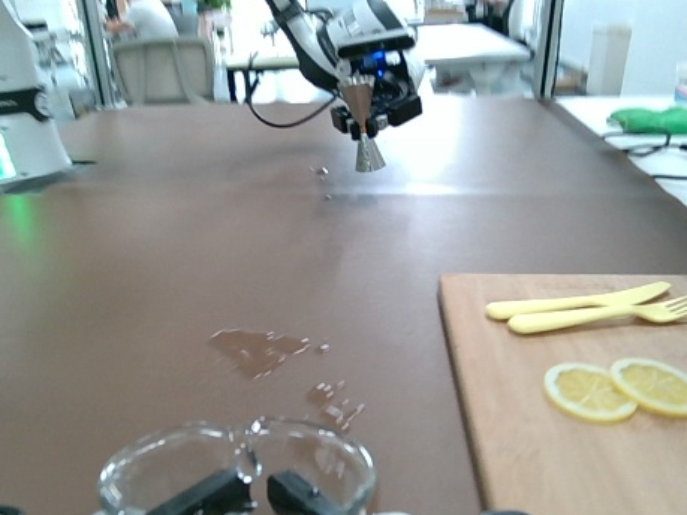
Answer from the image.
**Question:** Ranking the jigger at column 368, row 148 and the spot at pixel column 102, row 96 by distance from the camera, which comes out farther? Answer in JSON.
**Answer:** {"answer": "spot at pixel column 102, row 96"}

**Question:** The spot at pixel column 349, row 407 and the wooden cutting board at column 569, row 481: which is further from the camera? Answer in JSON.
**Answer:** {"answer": "spot at pixel column 349, row 407"}

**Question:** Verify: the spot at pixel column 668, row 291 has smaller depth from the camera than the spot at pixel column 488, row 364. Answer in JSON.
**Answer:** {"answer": false}

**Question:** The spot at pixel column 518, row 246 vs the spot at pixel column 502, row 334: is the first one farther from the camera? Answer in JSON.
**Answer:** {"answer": true}

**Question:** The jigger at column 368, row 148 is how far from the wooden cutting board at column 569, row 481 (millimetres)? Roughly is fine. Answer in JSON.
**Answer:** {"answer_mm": 570}

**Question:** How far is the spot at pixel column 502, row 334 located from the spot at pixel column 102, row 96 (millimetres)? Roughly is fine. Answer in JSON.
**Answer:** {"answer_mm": 1448}

